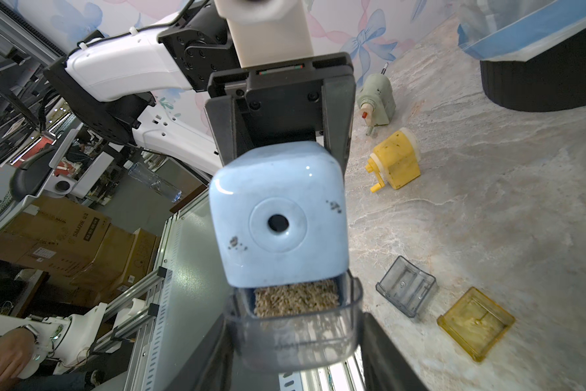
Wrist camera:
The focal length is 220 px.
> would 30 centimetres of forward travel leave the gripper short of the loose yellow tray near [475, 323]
No
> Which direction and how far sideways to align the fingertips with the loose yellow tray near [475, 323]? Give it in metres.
Right by 0.204 metres
